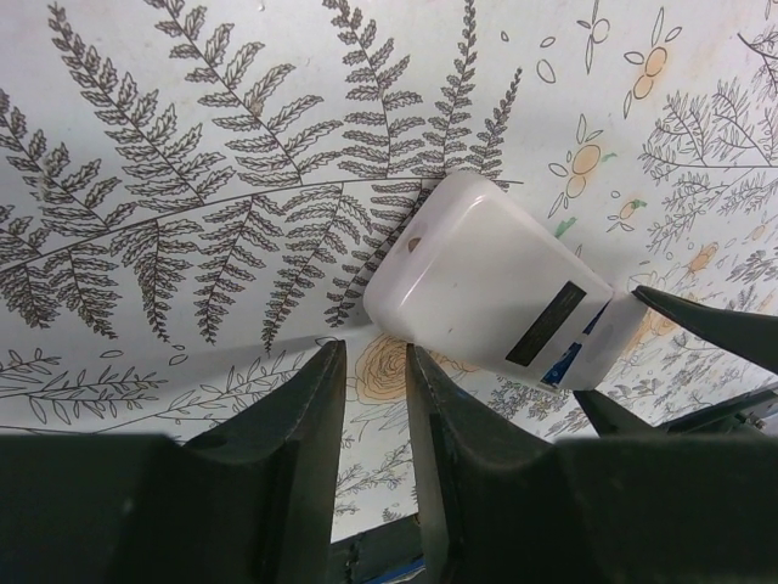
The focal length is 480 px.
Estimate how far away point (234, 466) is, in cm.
4.1
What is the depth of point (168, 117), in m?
0.100
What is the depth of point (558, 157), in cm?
16.0
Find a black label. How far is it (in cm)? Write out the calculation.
Location: (571, 295)
Edges: (515, 363), (577, 287)
Size in the image = √((577 - 515)² + (363 - 287)²) = 98 px
Physical size ≈ 3.6 cm
Distance from the camera = focal length × physical size / size in the image = 480 × 3.6 / 98 = 17.6 cm
